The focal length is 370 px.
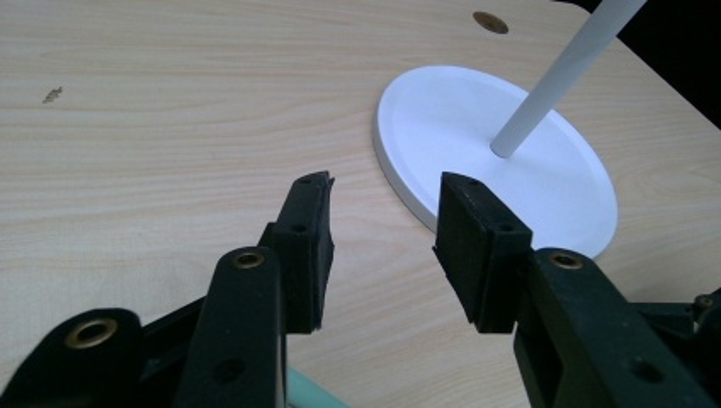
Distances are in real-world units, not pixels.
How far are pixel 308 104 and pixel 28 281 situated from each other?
19.6cm

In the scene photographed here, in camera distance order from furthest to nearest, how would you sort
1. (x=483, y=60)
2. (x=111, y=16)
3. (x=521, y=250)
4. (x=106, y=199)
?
1. (x=483, y=60)
2. (x=111, y=16)
3. (x=106, y=199)
4. (x=521, y=250)

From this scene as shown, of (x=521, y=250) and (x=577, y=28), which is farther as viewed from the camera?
(x=577, y=28)

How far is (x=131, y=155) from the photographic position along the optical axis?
0.709ft

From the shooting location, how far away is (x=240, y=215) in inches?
8.41

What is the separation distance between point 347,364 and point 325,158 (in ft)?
0.440

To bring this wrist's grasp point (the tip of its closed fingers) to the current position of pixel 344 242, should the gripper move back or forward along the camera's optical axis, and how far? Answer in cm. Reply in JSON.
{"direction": "forward", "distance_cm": 11.0}

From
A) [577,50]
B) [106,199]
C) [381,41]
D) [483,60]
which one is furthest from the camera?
[483,60]

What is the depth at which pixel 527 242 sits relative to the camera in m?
0.079

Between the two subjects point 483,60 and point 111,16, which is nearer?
point 111,16

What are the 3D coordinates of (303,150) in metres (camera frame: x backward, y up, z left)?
(-0.255, 0.037, 0.039)

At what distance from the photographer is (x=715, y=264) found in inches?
12.20

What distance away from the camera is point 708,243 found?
32.3cm

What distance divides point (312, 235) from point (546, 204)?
0.249 m

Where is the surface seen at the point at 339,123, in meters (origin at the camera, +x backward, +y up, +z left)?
(-0.280, 0.061, 0.016)

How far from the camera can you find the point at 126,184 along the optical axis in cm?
20.5

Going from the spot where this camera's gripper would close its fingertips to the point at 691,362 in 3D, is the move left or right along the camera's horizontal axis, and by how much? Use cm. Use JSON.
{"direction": "right", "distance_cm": 4.7}

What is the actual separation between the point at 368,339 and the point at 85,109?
0.218 meters

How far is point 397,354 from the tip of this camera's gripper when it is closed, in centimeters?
11.2

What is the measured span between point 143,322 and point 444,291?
0.159m

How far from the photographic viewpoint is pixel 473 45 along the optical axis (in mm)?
416

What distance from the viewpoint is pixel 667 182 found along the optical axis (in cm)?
36.2

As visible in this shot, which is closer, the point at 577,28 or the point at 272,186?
the point at 272,186

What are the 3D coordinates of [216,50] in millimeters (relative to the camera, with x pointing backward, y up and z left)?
(-290, 122, 113)

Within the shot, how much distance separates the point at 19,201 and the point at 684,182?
1.752ft

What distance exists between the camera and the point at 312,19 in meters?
0.354

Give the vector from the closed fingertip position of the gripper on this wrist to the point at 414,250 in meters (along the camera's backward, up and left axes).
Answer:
(-0.121, -0.027, -0.024)
